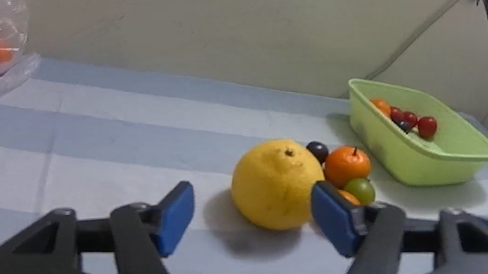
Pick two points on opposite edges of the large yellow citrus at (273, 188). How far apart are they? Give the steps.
Actual size ≈ 6.1 cm
Opposite edges: (261, 226), (290, 140)
Size in the image = √((290 - 261)² + (226 - 140)²) = 91 px
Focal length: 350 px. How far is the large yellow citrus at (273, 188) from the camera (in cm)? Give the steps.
Distance = focal length × actual size / size in the image = 350 × 6.1 / 91 = 23.5 cm
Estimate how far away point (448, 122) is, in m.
0.431
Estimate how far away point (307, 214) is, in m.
0.220
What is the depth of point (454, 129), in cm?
41.8
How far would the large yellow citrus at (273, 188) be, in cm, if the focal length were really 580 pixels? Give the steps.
Distance = focal length × actual size / size in the image = 580 × 6.1 / 91 = 38.9 cm
